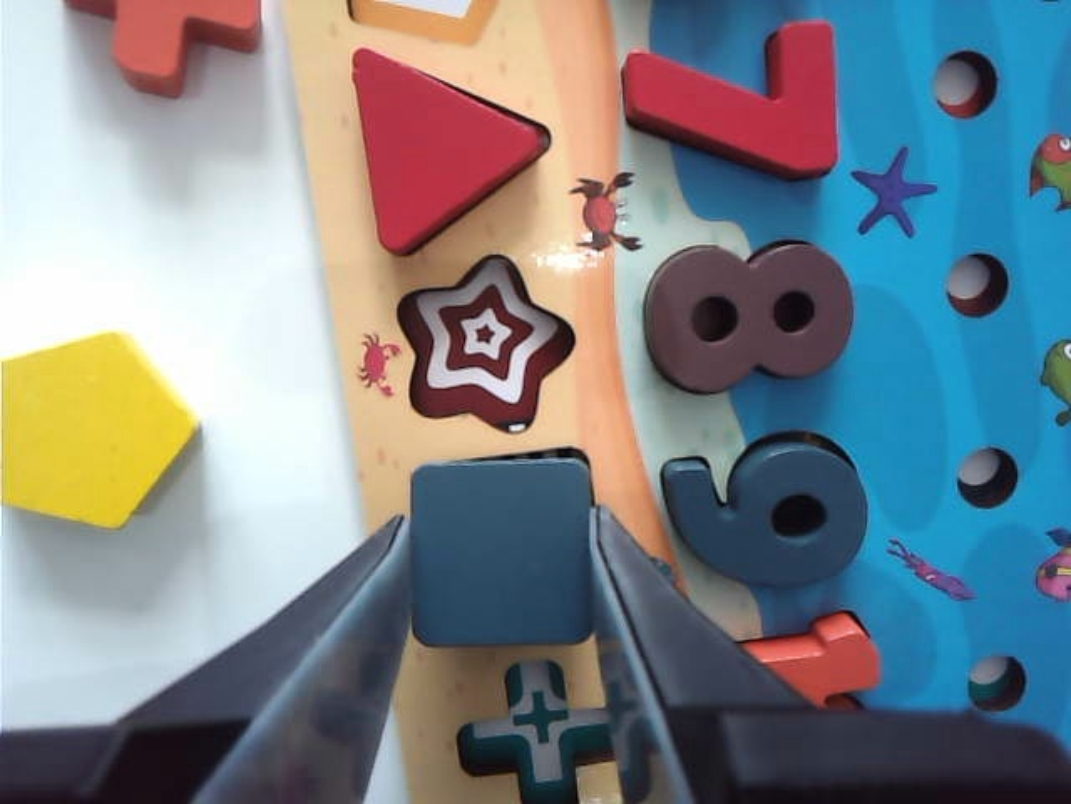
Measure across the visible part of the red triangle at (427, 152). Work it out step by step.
Physical size ≈ 3.1 cm
Opposite edges: (386, 248), (457, 87)
Apparent size = √((457 − 386)² + (248 − 87)²) = 176 px
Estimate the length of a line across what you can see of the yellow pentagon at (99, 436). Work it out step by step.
Physical size ≈ 3.3 cm
Opposite edges: (99, 334), (99, 526)
Apparent size = 526 − 334 = 192 px
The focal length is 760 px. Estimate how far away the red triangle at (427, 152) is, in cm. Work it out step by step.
Distance from the camera = focal length × physical size / apparent size = 760 × 3.1 / 176 = 13.4 cm
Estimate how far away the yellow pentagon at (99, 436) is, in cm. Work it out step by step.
Distance from the camera = focal length × physical size / apparent size = 760 × 3.3 / 192 = 13.1 cm
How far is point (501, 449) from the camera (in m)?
0.151
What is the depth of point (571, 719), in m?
0.162
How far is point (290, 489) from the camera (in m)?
0.153
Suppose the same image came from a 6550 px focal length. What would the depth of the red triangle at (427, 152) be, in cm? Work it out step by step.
Distance from the camera = focal length × physical size / apparent size = 6550 × 3.1 / 176 = 115.4 cm
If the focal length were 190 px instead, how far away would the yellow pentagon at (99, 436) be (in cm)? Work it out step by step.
Distance from the camera = focal length × physical size / apparent size = 190 × 3.3 / 192 = 3.3 cm
